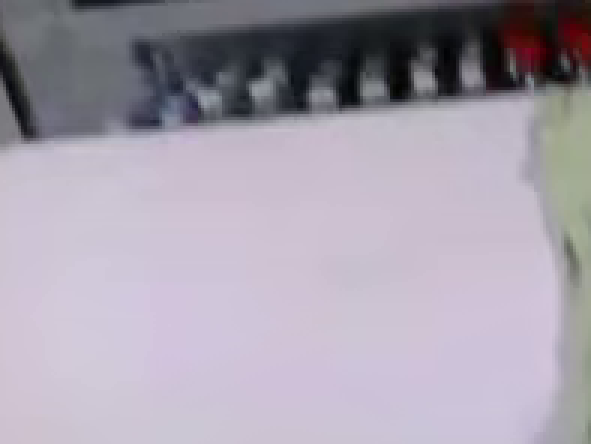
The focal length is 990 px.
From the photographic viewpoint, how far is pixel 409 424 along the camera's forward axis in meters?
0.377

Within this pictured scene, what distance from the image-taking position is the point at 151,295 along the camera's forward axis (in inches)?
20.06

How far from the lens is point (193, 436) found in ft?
1.317

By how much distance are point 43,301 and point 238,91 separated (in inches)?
39.00

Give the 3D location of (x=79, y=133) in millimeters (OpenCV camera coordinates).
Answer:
(-287, -120, 1495)

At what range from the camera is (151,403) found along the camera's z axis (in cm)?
42.9

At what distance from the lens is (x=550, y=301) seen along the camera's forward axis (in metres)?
0.427

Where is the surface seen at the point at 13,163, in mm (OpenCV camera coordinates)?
(-175, -36, 704)

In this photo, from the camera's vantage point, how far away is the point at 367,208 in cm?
54.6

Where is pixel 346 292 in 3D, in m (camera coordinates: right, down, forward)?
(0.025, 0.033, 0.473)

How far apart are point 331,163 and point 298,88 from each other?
2.939 ft

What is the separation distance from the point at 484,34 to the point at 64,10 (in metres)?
0.586

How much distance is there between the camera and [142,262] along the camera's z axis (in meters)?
0.544

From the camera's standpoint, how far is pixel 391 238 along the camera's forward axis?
509mm

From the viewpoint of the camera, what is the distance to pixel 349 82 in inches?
58.71

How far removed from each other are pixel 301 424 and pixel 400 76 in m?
1.123

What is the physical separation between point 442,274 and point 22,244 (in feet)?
0.814
